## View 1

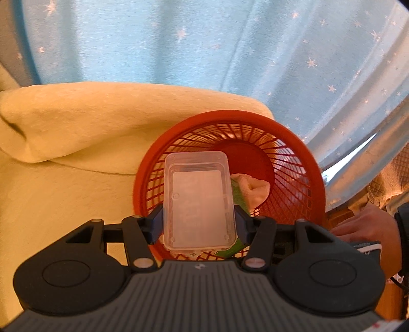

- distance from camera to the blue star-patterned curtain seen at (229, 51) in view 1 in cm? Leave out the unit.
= 34.4
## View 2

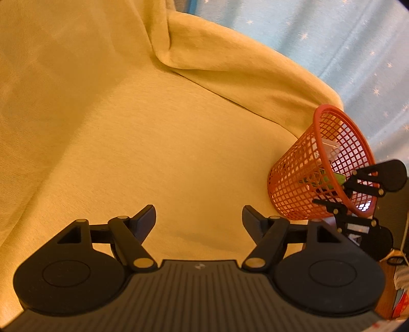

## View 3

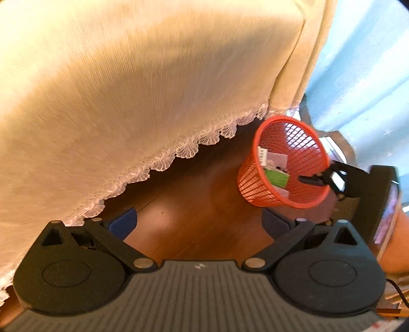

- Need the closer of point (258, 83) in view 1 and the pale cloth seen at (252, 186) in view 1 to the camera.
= pale cloth seen at (252, 186) in view 1
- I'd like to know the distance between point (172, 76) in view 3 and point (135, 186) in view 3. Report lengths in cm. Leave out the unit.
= 31.8
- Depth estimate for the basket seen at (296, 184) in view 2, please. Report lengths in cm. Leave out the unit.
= 29.3
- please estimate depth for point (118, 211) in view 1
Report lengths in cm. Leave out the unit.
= 32.5
